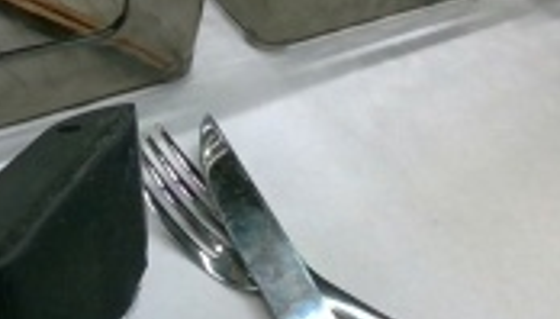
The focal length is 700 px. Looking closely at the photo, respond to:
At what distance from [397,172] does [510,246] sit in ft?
0.157

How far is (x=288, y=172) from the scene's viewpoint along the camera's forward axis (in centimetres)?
24.5

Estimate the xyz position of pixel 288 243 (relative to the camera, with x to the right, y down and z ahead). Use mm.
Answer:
(3, 25, 213)

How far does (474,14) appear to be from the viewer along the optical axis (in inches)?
13.71

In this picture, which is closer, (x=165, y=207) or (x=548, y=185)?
(x=165, y=207)

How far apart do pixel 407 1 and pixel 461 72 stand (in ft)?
0.145

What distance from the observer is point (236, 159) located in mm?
230

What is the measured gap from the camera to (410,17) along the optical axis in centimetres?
33.2

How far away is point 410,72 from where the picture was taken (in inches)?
11.85

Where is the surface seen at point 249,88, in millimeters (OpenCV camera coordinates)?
(-11, -28, 271)

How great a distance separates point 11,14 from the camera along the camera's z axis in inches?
10.43

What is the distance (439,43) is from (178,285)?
0.180 meters

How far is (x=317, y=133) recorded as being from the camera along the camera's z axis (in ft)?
0.857

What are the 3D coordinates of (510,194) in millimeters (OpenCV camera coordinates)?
(88, 13, 262)

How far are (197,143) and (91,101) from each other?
0.127 feet

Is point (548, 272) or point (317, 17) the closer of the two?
point (548, 272)

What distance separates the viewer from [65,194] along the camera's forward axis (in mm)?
78

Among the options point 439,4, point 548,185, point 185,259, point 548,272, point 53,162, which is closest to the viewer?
point 53,162

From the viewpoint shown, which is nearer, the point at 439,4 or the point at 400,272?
the point at 400,272

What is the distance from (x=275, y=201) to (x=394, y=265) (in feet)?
0.145

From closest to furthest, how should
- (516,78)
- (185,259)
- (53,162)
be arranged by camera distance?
(53,162), (185,259), (516,78)

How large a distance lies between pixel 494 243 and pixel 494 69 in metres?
0.107

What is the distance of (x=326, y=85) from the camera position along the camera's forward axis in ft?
0.926
